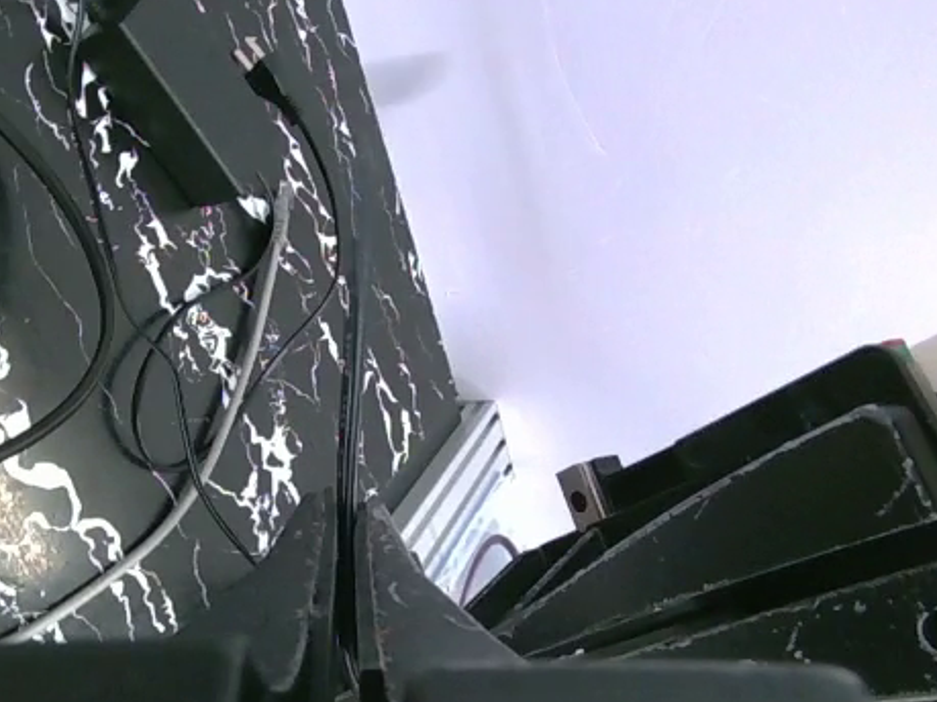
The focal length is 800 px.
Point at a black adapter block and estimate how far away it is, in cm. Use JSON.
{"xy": [176, 84], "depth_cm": 39.6}
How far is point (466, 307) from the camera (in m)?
0.736
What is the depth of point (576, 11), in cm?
56.7
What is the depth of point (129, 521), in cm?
40.7
